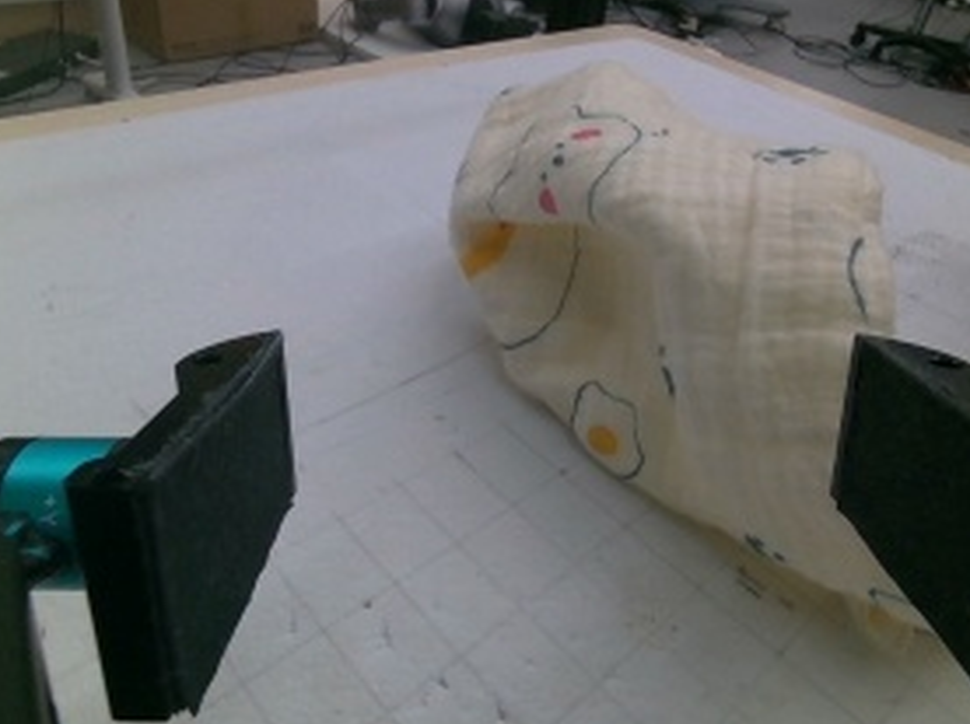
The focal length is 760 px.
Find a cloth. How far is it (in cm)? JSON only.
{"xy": [674, 250], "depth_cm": 16.8}
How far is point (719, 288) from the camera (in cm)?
16.4
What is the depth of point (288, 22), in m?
2.327
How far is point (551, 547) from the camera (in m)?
0.193
